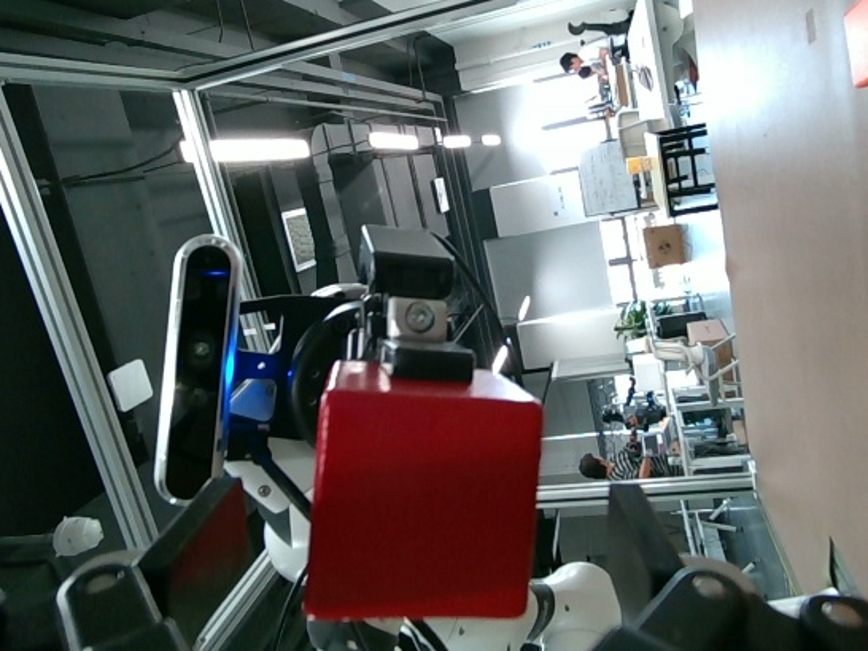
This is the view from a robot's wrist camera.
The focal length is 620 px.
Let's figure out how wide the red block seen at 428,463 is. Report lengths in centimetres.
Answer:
around 5.5 centimetres
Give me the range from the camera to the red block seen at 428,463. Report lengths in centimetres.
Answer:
around 15.4 centimetres
